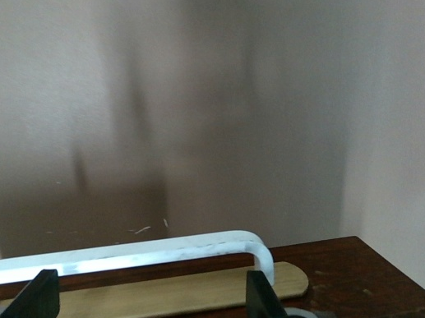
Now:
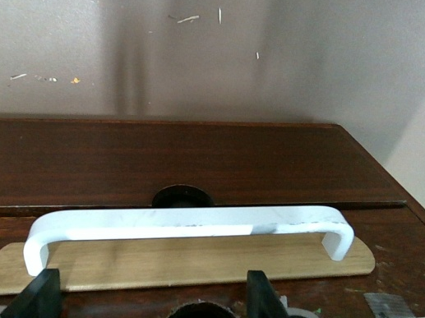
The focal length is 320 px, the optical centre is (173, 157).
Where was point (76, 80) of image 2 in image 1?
hidden
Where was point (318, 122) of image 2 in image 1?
hidden
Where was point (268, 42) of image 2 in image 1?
hidden
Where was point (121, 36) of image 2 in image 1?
hidden
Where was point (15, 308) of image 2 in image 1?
on the gripper
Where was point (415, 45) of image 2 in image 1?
[331, 213]
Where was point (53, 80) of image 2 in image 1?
hidden
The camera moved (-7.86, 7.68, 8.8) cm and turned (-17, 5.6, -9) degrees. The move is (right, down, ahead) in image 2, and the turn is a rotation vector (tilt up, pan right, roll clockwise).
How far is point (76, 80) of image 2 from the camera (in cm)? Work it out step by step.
In image 1: hidden, so can't triangulate
Depth ≈ 26.2 cm
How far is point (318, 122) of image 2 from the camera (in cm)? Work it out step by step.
In image 1: hidden, so can't triangulate
Depth ≈ 31.3 cm
